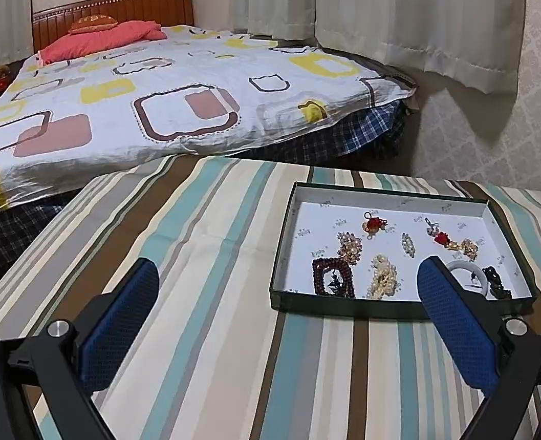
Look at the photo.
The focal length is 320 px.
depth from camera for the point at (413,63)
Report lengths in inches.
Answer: about 34.7 inches
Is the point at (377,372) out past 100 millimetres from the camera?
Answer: yep
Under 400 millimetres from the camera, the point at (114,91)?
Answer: nope
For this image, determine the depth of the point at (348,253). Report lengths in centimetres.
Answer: about 40.4 centimetres
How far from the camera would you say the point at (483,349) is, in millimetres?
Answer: about 64 millimetres
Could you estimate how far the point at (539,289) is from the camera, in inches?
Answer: about 12.5 inches
